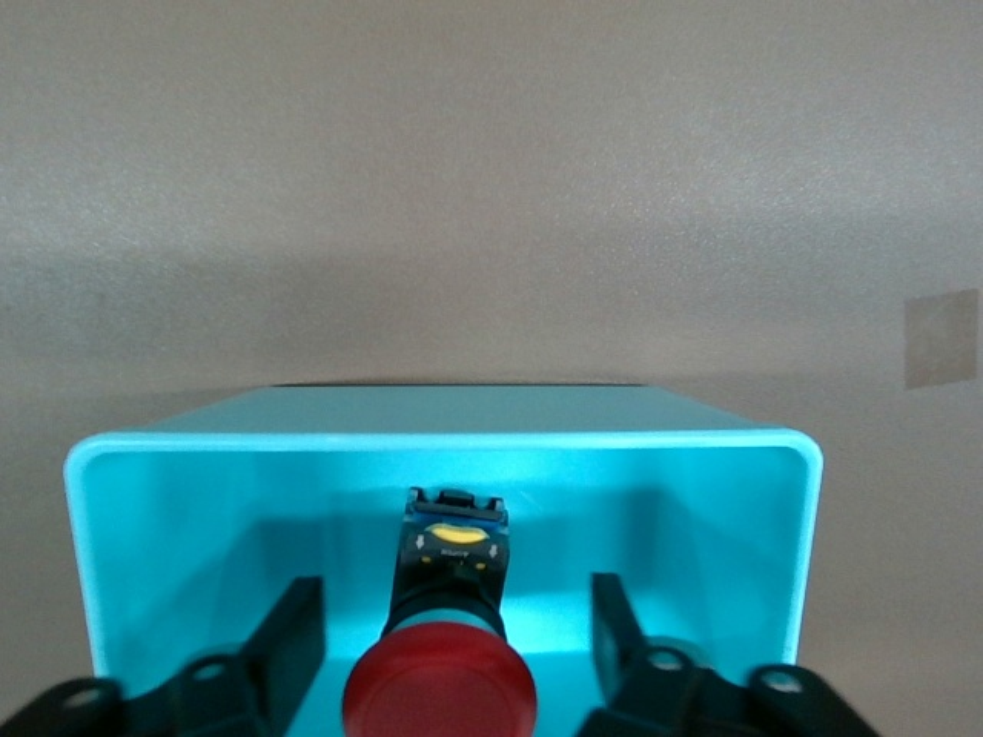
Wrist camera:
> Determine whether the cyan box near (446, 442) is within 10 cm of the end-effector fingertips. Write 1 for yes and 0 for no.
1
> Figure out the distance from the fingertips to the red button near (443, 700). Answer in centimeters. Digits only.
5.6
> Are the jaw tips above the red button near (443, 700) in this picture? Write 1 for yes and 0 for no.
1
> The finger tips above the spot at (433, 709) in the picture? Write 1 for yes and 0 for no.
1
